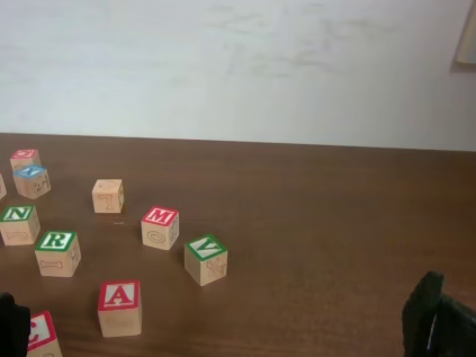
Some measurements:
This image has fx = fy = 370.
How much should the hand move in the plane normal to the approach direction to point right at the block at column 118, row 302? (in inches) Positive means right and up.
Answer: (-2.4, -5.0)
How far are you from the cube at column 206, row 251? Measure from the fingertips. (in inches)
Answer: 9.3
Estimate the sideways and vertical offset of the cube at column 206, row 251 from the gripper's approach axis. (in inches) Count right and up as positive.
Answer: (0.3, -4.8)
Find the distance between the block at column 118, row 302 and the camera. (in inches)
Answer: 10.9
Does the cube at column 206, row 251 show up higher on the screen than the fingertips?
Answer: yes
